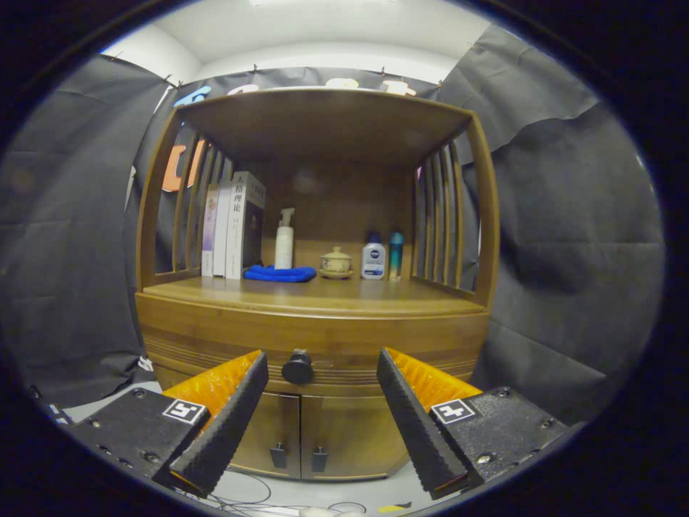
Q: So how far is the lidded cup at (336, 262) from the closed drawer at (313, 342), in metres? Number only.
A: 0.308
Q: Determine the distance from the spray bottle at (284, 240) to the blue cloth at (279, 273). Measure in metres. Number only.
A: 0.131
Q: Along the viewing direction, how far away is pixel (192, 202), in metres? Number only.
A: 0.398
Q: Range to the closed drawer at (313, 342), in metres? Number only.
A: 0.262
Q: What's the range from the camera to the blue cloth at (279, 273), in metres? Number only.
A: 0.472
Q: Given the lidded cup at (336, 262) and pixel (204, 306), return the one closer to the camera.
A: pixel (204, 306)
